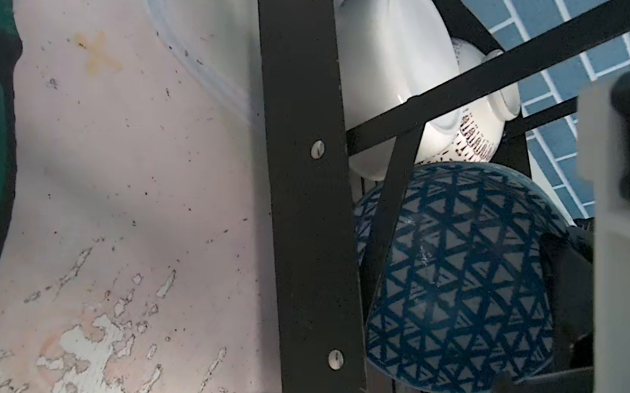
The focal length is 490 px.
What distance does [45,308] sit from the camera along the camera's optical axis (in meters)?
0.178

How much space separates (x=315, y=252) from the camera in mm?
234

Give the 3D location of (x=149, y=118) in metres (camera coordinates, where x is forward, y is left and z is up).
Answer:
(0.245, 0.084, 0.035)

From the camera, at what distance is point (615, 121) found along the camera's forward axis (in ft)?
0.425

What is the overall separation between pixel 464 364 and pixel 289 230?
0.109 meters

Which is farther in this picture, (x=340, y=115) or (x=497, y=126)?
(x=497, y=126)

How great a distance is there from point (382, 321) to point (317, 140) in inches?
3.71

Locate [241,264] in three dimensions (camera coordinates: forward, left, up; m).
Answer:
(0.266, 0.042, -0.037)

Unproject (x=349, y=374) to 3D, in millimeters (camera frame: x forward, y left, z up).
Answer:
(206, -15, -73)

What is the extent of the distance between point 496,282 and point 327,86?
0.120 meters

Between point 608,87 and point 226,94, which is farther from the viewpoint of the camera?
point 226,94

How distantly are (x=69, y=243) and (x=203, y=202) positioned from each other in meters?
0.079

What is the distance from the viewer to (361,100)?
284 millimetres

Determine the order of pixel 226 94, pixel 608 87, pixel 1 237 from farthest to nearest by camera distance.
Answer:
1. pixel 226 94
2. pixel 1 237
3. pixel 608 87

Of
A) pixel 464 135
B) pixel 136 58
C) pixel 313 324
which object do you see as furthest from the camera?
pixel 464 135

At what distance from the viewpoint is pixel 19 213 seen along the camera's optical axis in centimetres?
18.2

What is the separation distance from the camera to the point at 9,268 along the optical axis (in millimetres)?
172

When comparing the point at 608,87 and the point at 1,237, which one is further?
the point at 1,237

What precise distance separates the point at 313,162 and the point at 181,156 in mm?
69

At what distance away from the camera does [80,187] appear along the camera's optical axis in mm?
205

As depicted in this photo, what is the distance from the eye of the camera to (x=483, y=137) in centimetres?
39.4

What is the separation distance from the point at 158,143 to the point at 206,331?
9.2 centimetres

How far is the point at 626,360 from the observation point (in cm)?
14.2
